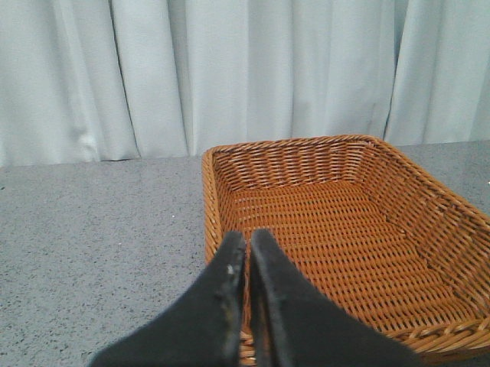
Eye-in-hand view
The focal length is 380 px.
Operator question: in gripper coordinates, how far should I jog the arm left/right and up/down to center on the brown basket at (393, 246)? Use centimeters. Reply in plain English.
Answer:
To center the brown basket at (393, 246) on the tool axis, the gripper moves 15.2 centimeters right and 13.5 centimeters down.
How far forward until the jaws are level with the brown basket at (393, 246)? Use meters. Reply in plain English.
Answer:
Projected onto the approach axis, the distance from the fingertips to the brown basket at (393, 246) comes to 0.230 meters.
